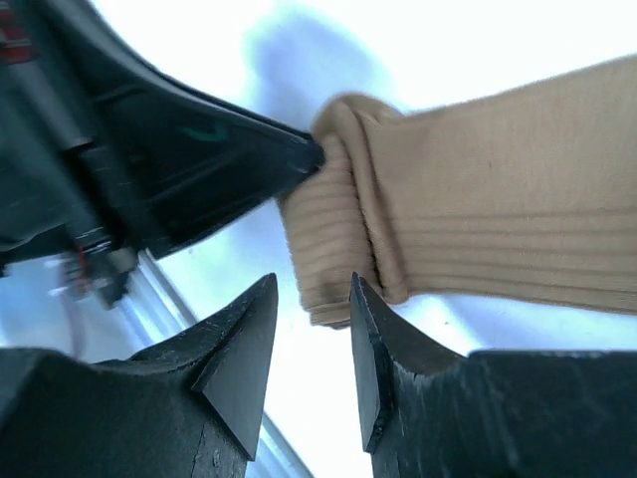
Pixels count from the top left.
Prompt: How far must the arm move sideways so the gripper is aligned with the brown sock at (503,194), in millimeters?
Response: 76 millimeters right, approximately.

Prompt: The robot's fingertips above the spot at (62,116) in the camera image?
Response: No.

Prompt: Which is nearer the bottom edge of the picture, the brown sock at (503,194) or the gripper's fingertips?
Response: The gripper's fingertips are nearer the bottom of the picture than the brown sock at (503,194).

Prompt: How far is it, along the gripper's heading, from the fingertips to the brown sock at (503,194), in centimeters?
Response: Something like 3.3 centimeters.

